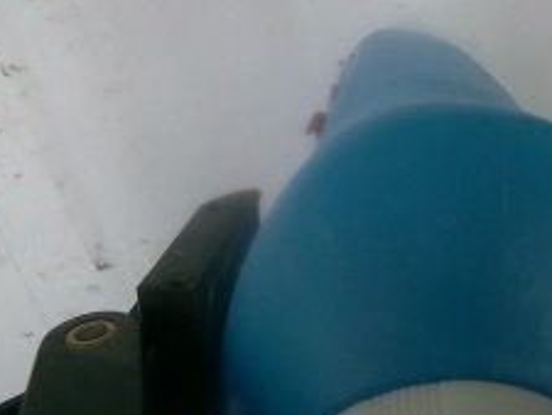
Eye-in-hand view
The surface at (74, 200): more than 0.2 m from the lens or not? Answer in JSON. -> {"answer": true}
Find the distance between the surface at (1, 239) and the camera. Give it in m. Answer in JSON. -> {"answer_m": 0.259}
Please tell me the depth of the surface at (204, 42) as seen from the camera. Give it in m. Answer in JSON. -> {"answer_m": 0.215}
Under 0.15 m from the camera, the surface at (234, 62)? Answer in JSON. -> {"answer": false}
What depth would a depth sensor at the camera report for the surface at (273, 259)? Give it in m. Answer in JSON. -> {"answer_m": 0.069}
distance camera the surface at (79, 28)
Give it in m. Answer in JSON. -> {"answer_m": 0.220}
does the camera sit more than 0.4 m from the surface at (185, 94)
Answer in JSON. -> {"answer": false}
